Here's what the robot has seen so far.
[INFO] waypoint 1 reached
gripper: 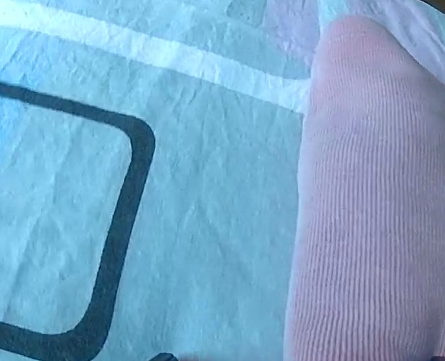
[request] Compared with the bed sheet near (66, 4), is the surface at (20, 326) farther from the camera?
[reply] no
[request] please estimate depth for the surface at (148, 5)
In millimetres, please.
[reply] 261 millimetres
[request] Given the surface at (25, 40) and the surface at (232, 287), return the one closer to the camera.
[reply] the surface at (232, 287)
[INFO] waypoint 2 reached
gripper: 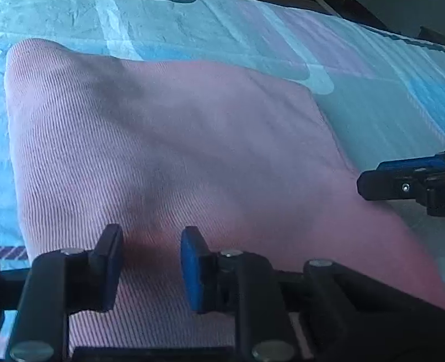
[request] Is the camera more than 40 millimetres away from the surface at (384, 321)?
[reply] yes
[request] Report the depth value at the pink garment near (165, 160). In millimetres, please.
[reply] 226 millimetres
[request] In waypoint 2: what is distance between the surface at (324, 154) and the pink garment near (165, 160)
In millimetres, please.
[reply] 140 millimetres
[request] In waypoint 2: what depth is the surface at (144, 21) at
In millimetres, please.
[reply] 418 millimetres
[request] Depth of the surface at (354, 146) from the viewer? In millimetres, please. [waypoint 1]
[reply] 194 millimetres
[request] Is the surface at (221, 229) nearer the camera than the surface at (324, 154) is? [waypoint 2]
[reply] yes
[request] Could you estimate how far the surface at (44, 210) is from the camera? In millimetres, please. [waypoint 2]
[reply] 185 millimetres
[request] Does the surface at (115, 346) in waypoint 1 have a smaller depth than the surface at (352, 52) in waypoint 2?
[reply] yes
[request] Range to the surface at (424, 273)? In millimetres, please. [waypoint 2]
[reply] 249 millimetres
